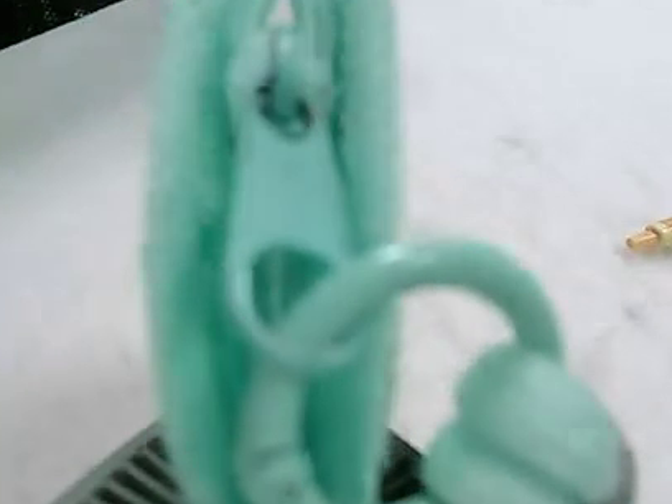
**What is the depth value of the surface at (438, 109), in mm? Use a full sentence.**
The z-distance from the camera to the surface at (438, 109) is 344 millimeters.

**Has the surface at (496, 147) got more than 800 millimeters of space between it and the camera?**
No

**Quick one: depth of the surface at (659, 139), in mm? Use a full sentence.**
From the viewpoint of this photo, the surface at (659, 139) is 321 millimeters away.

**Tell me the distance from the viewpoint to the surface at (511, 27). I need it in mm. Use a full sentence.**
The estimated depth of the surface at (511, 27) from the camera is 378 millimeters.

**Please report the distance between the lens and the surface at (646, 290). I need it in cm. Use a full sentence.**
The range from the camera to the surface at (646, 290) is 27.5 centimeters.

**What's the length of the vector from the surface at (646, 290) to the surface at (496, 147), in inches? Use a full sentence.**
A straight line from the surface at (646, 290) to the surface at (496, 147) would be 3.5 inches long.

